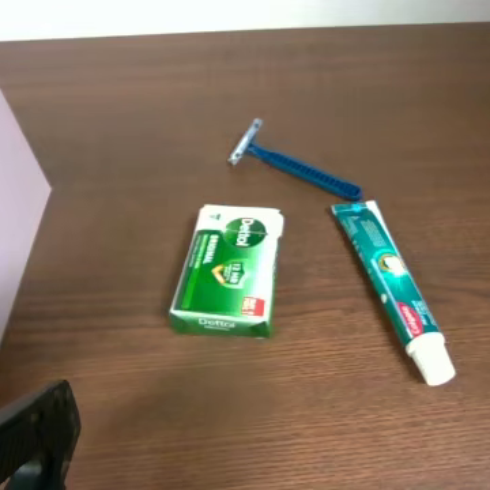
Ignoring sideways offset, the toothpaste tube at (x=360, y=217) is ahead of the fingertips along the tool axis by 22.9 centimetres.
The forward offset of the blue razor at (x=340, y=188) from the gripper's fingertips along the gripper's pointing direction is 26.0 centimetres.
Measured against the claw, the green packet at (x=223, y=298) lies left.
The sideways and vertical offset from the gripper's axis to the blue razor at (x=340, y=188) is 4.0 centimetres to the right and 3.3 centimetres down.
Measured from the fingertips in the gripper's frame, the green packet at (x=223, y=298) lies 3.7 centimetres to the left, 6.3 centimetres down and 14.6 centimetres forward.
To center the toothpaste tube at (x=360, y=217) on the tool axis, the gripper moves 5.1 centimetres to the right and 4.4 centimetres down.
